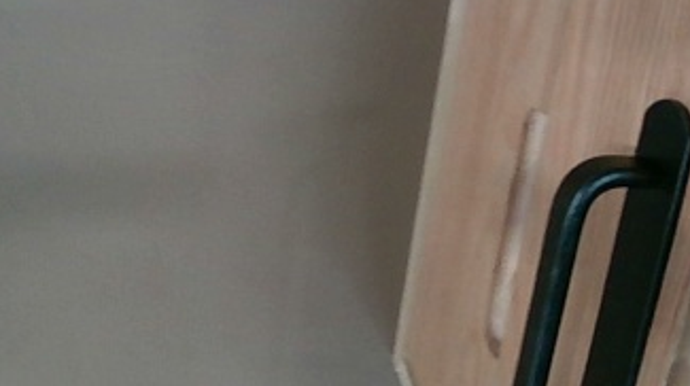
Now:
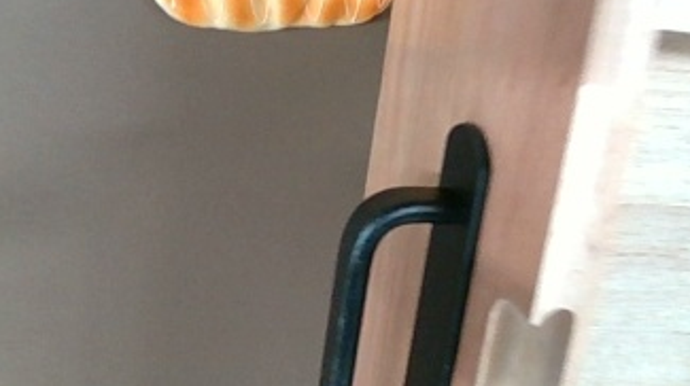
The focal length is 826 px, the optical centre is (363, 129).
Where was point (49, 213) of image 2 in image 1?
out of view
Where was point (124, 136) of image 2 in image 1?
out of view
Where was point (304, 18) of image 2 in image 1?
out of view
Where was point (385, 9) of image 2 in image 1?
out of view
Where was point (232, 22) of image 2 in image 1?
out of view
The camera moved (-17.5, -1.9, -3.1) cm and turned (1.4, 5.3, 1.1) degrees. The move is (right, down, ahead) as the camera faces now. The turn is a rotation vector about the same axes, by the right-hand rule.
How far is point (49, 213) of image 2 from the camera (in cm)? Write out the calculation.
Same point in image 1: out of view, so can't triangulate
Estimated depth ~ 47.4 cm
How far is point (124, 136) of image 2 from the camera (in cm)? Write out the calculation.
Same point in image 1: out of view, so can't triangulate
Estimated depth ~ 47.3 cm
